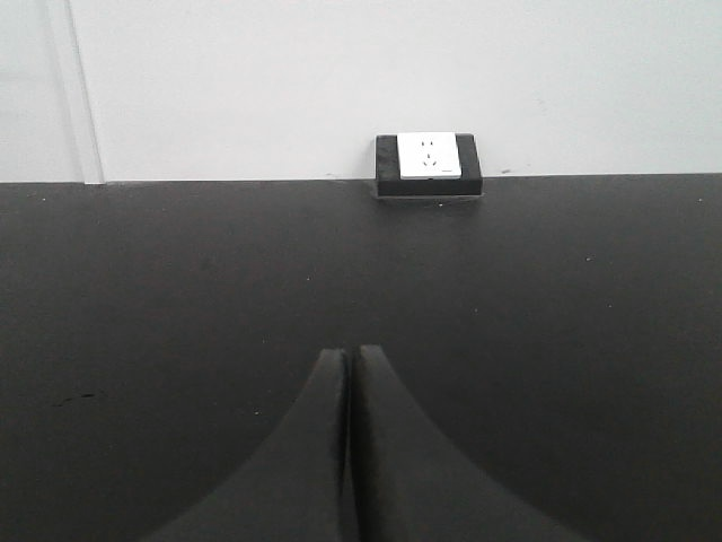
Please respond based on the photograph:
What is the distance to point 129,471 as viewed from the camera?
0.331m

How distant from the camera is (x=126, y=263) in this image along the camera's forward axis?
59.8cm

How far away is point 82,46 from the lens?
2.587 feet

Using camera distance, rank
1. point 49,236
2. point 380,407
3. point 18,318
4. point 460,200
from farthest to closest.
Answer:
point 460,200
point 49,236
point 18,318
point 380,407

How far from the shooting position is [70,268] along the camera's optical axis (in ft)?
1.937

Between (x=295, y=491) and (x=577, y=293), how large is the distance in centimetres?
50.9

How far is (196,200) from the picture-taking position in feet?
2.576

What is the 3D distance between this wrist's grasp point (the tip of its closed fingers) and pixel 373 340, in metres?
0.339

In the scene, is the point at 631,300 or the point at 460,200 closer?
the point at 631,300

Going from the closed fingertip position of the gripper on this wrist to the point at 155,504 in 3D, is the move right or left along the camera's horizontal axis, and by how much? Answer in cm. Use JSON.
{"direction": "left", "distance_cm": 10.6}

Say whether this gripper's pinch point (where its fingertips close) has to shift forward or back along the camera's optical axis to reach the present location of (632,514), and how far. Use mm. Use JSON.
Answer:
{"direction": "forward", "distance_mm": 178}

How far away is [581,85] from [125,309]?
68.9 cm

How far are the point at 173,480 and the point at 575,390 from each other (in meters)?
0.273

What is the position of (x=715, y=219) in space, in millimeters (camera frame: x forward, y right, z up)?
(692, 455, 32)

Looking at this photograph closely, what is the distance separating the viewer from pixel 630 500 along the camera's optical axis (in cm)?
30.7

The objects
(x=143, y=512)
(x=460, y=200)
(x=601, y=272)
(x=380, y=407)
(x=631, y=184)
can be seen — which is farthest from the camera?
(x=631, y=184)

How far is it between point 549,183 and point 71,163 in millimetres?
725

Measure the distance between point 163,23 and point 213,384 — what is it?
575 mm

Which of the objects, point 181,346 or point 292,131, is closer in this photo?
point 181,346

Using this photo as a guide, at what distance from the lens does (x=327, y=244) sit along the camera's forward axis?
64.0cm

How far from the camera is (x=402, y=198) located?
782 millimetres

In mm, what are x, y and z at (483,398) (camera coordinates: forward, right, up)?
(388, 95, -106)

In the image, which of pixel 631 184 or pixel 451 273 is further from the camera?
pixel 631 184

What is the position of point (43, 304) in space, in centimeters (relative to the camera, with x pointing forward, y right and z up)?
(51.9, -28.1, -5.4)

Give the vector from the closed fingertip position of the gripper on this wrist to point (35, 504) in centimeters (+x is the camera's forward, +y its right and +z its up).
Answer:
(19.0, -17.3, -11.3)

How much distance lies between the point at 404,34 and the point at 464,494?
0.792 metres

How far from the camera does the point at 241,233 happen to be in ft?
2.206
